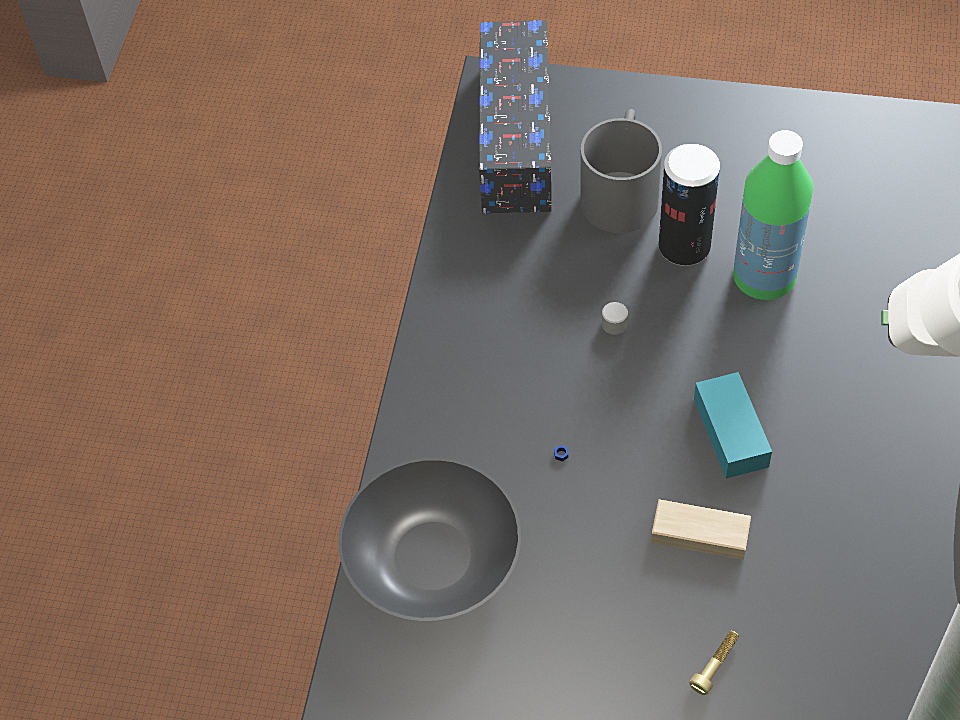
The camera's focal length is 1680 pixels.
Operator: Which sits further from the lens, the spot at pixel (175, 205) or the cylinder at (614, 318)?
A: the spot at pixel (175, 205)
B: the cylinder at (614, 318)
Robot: A
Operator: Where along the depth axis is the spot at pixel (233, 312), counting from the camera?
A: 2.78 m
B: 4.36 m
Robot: A
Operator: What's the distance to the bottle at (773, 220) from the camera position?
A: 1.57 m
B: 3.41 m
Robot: A
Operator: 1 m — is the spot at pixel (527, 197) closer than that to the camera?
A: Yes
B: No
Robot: B
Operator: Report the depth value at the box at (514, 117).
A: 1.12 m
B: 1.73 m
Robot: B
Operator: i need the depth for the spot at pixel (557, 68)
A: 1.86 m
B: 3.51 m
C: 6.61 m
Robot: A
